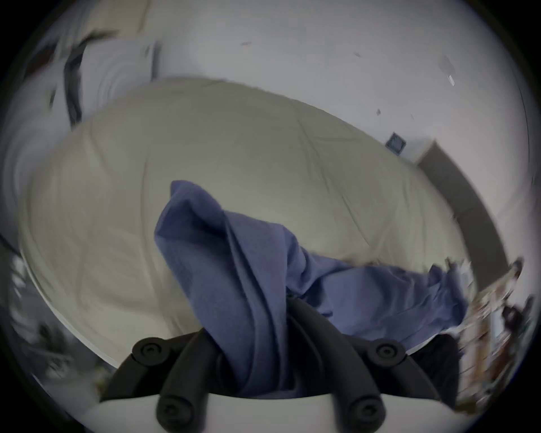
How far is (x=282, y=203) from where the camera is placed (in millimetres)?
272

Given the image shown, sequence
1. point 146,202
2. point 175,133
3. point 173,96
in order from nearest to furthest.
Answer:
point 146,202 < point 175,133 < point 173,96

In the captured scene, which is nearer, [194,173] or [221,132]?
[194,173]

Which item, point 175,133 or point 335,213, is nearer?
point 335,213

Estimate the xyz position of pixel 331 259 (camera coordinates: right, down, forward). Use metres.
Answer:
(0.094, 0.066, 0.232)

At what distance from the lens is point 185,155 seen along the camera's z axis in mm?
311

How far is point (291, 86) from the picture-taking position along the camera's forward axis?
2.584ft

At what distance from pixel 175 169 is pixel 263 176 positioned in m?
0.18

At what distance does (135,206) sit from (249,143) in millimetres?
292

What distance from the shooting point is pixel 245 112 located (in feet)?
1.68

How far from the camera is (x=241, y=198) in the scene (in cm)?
26.4

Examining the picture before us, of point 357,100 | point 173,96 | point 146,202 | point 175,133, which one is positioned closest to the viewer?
point 146,202

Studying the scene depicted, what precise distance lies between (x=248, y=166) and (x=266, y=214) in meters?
0.12

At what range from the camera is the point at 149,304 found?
14.7cm

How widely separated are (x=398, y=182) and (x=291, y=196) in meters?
0.43

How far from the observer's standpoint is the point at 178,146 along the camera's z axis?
1.080 ft

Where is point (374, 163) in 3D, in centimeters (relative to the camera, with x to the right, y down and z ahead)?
(35.7, -18.5, 45.7)

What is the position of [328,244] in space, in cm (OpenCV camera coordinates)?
(9.1, 4.4, 24.2)

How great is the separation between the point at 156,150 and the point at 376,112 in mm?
1290

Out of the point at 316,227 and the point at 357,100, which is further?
the point at 357,100

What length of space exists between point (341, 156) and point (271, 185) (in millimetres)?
272

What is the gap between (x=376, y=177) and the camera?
1.300ft

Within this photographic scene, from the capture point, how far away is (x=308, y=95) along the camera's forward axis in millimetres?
825
